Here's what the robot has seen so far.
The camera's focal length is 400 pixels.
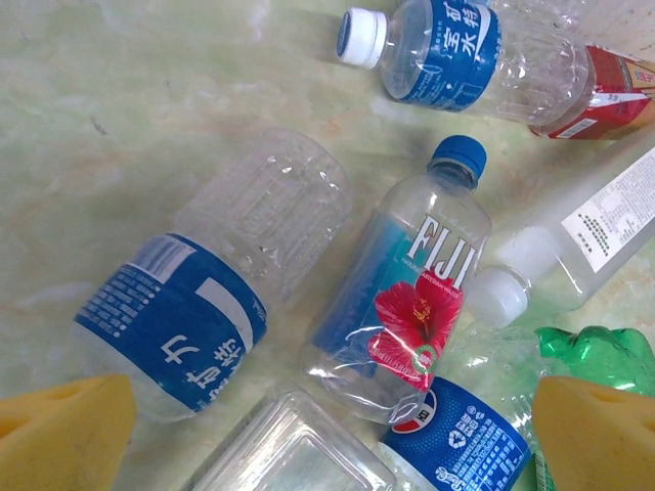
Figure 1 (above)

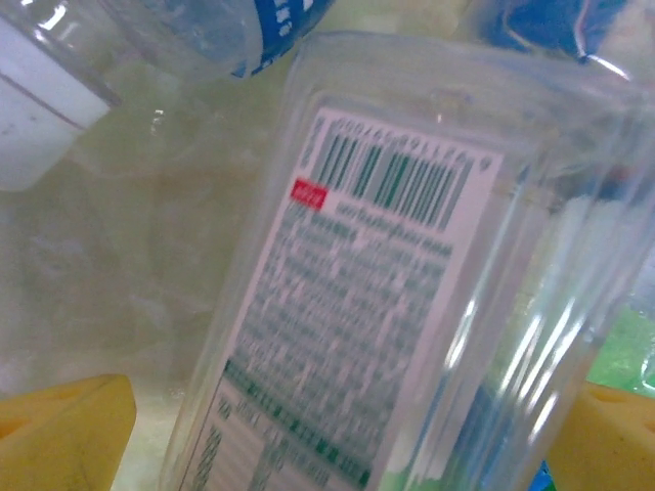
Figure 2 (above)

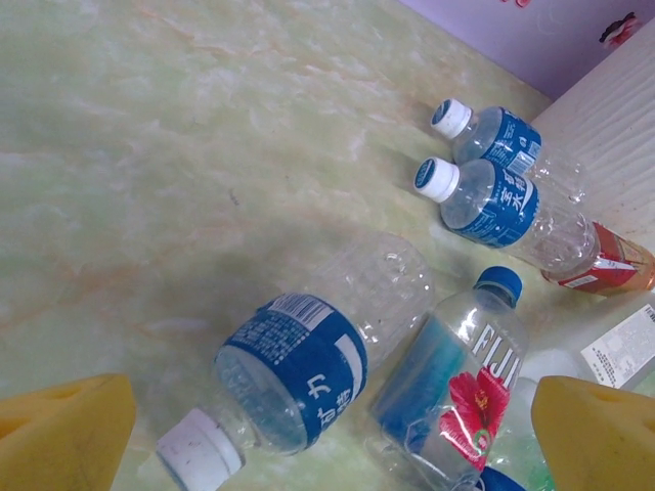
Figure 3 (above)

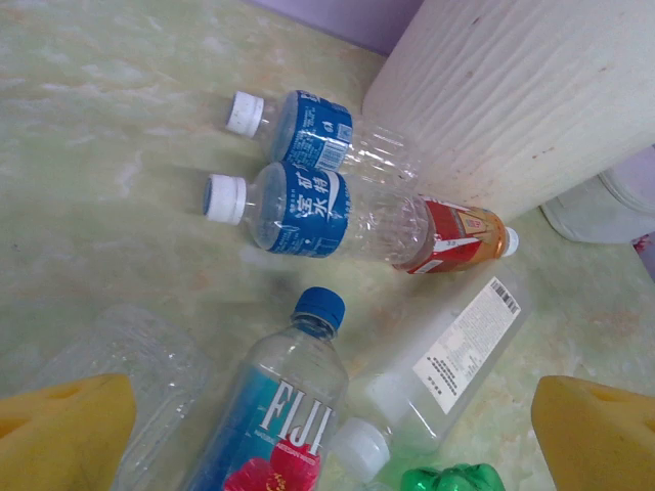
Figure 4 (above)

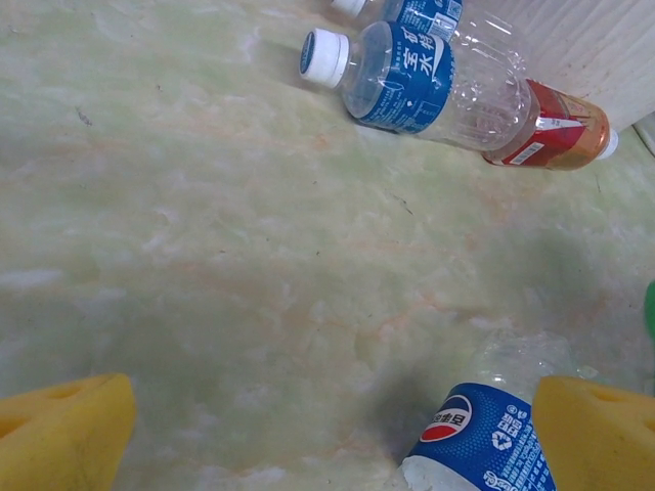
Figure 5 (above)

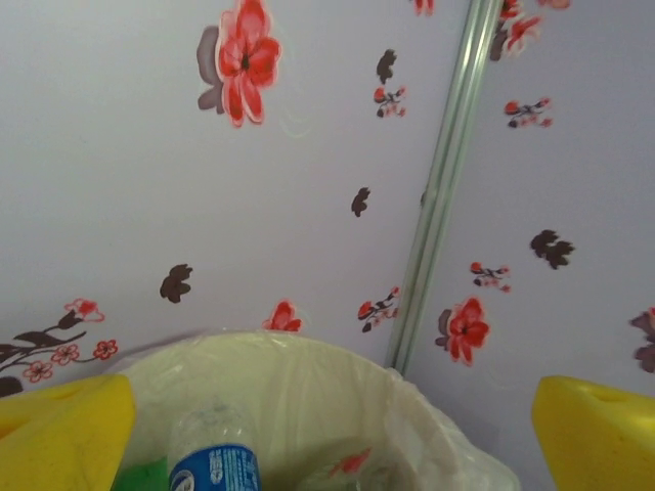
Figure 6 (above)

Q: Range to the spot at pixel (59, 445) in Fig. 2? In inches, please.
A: 2.7
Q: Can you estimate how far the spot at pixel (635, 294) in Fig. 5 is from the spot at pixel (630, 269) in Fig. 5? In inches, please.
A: 1.0
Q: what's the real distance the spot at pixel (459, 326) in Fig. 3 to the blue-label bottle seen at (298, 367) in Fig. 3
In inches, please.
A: 4.6
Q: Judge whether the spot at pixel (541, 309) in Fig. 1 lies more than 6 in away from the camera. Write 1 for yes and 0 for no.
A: 1
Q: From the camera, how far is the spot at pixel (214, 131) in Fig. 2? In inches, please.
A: 3.9
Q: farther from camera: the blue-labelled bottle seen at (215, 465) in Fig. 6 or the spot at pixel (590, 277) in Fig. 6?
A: spot at pixel (590, 277) in Fig. 6
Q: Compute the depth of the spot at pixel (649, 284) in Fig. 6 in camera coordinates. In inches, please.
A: 19.2
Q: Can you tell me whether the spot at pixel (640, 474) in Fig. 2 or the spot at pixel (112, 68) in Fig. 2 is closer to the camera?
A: spot at pixel (640, 474) in Fig. 2
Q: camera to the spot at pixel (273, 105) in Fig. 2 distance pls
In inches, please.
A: 4.0
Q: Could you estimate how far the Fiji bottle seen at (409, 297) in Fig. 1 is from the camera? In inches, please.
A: 7.1
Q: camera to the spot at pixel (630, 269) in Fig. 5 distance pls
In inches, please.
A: 13.6
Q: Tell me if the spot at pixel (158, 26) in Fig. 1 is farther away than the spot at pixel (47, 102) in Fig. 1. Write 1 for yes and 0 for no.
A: 1
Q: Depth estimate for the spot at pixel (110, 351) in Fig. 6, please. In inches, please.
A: 15.0
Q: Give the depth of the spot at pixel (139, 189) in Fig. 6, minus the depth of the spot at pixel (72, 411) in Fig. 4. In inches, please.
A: 11.2
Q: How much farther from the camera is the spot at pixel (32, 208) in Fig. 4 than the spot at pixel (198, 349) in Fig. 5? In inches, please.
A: 2.4
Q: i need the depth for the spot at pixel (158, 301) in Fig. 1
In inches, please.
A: 5.5
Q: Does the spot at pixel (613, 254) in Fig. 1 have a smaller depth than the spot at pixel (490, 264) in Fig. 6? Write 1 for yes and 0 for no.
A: 1
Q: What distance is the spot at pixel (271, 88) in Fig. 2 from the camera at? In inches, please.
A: 4.0
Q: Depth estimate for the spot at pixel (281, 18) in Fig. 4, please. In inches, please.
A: 17.7
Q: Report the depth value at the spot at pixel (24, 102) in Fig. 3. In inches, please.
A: 8.7
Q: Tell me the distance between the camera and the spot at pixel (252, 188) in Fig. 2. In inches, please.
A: 4.1
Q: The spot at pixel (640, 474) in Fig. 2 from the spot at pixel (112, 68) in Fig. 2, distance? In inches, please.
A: 5.1
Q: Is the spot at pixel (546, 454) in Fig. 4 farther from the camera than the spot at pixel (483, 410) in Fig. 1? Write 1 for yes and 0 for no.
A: 0
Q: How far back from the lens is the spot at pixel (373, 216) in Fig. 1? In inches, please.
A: 9.1
